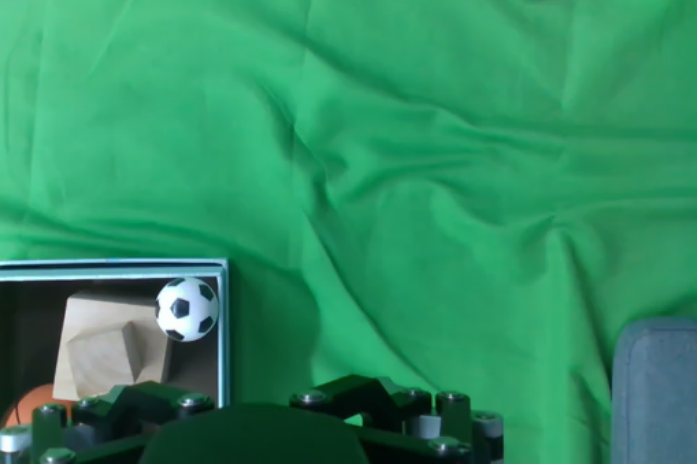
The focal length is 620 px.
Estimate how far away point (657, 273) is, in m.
0.427
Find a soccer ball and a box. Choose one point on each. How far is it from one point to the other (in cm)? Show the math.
Soccer ball: at (186, 301), depth: about 33.0 cm
Box: at (14, 299), depth: about 41.2 cm
Gap in the image plane: about 12.5 cm
Depth gap = 41.2 - 33.0 = 8.2 cm
Straight-line distance = sqrt(gap in the image plane^2 + depth gap^2) = sqrt(12.5^2 + 8.2^2) = 14.9 cm
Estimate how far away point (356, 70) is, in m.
0.423
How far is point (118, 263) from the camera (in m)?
0.394
